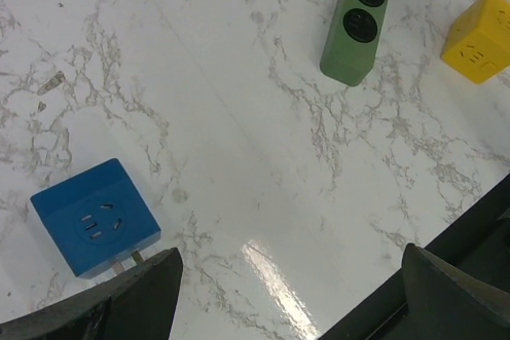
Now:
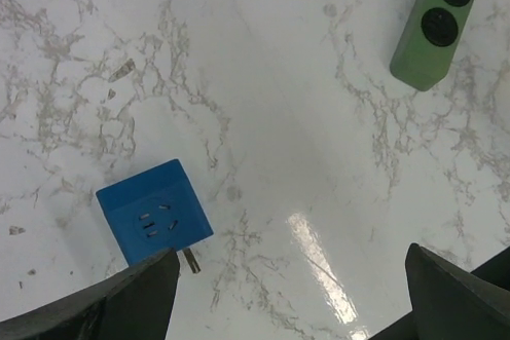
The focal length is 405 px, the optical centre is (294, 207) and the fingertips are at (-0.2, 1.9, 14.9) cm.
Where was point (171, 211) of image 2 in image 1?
[114, 210]
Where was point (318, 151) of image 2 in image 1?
[260, 148]
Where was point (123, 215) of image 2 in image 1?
[63, 218]
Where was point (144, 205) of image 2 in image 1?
[84, 207]
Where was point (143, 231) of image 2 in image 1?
[85, 233]
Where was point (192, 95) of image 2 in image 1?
[128, 102]
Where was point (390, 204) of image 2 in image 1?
[335, 194]
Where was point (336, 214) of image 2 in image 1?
[285, 207]
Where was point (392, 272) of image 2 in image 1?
[345, 259]
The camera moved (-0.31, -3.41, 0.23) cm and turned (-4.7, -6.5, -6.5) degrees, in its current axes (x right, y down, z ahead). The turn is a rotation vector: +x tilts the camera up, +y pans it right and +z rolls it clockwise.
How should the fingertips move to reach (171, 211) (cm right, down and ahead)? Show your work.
Match in image 1: (114, 210)
Lens distortion: small
Corrected for the turn = (114, 210) rotated by (4.7, 6.5, 6.5) degrees = (168, 160)
Disparity in y = 160 - 211 = -51 px
Pixels from centre = 160 - 207 = -47 px
Depth = (focal length * move down - pixels from centre * move ahead) / disparity = (405 * (-3.41) - (-47) * 0.23) / (-51) = (-1381.05 - (-10.81)) / (-51) = -1370.24 / (-51) = 26.9 cm
Right of the camera = (x - centre x) * depth / focal length = (171 - 294) * 26.9 / 405 = -8.2 cm
Down from the camera = (y - centre y) * depth / focal length = (211 - 207) * 26.9 / 405 = 0.3 cm
From the fingertips = (right, down, depth) - fingertips = (-8.2, 0.3, 26.9) - (-0.2, 1.9, 14.9) = (-8.0, -1.6, 12.0) cm
Between the fingers? no
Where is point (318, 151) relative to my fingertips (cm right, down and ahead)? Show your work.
Match in image 1: (260, 148)
Lens distortion: small
Corrected for the turn = (260, 148) rotated by (4.7, 6.5, 6.5) degrees = (315, 113)
Disparity in y = 113 - 151 = -38 px
Pixels from centre = 113 - 207 = -94 px
Depth = (focal length * move down - pixels from centre * move ahead) / disparity = (405 * (-3.41) - (-94) * 0.23) / (-38) = (-1381.05 - (-21.62)) / (-38) = -1359.43 / (-38) = 35.8 cm
Right of the camera = (x - centre x) * depth / focal length = (318 - 294) * 35.8 / 405 = 2.1 cm
Down from the camera = (y - centre y) * depth / focal length = (151 - 207) * 35.8 / 405 = -5.0 cm
From the fingertips = (right, down, depth) - fingertips = (2.1, -5.0, 35.8) - (-0.2, 1.9, 14.9) = (2.3, -6.9, 20.9) cm
Between the fingers? no
